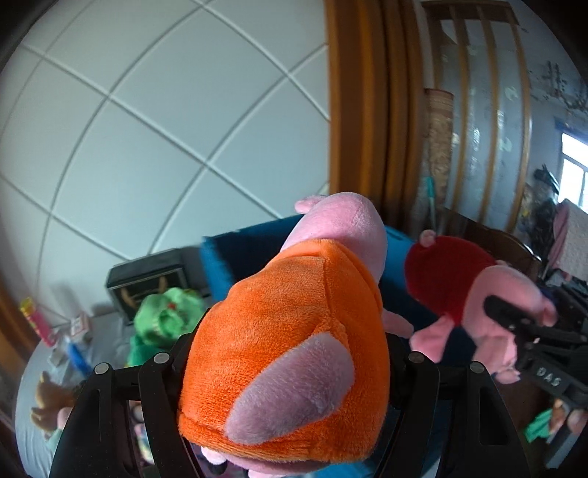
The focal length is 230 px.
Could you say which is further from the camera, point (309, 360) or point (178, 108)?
point (178, 108)

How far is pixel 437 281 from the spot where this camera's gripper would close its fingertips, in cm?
16.8

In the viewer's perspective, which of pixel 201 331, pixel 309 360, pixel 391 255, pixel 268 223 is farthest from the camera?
pixel 268 223

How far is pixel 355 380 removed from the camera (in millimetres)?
60

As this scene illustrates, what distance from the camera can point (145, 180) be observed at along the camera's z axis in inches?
22.72

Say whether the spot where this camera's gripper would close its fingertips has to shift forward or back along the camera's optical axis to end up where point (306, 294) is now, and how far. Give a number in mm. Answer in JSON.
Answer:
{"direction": "back", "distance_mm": 51}

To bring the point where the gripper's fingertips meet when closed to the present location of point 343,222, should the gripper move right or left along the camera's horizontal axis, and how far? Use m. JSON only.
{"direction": "right", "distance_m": 0.030}

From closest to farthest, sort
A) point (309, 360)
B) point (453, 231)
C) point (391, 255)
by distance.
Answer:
point (309, 360) → point (391, 255) → point (453, 231)

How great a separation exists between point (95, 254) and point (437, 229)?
5.431 ft

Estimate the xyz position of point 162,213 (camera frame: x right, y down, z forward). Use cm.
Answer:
(-41.5, -12.2, 65.2)

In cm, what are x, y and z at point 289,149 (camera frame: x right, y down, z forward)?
(-0.1, -36.6, 75.9)

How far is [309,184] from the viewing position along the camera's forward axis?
86.3cm

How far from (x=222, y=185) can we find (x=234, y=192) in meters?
0.050

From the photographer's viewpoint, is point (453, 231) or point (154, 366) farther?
point (453, 231)

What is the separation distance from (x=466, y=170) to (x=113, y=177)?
1724 mm

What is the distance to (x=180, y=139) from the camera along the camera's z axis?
0.577 m

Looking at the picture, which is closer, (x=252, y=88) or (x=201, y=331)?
(x=201, y=331)

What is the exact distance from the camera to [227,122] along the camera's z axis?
0.619 meters

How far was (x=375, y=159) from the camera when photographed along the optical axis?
2.496 ft

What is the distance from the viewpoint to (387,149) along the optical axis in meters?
0.804

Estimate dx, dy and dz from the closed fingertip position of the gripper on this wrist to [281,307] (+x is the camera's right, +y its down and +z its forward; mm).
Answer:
(-3, -16, -55)

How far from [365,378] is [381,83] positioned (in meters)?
0.912

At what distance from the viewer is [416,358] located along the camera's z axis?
0.234ft

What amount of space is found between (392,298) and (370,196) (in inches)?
18.00

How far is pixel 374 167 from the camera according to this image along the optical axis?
30.56 inches

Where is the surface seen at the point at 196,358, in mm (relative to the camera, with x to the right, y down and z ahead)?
(-34, 39, 70)

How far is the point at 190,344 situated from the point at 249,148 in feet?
2.383
